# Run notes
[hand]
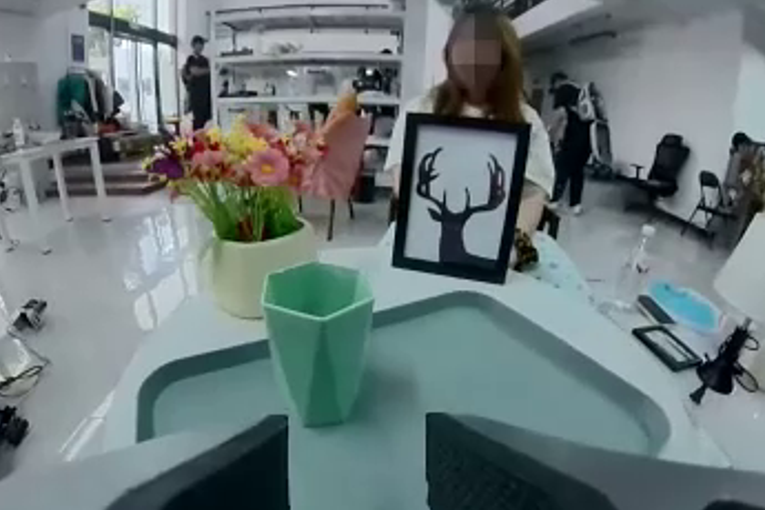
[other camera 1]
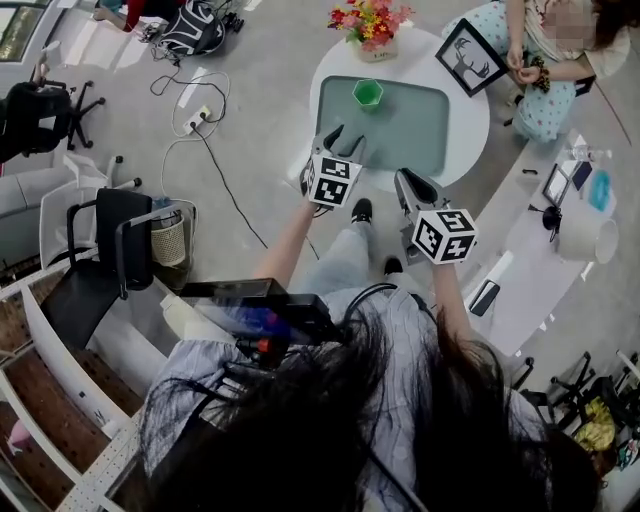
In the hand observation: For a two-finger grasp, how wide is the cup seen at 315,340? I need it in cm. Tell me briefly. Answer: I'd estimate 5.4 cm.
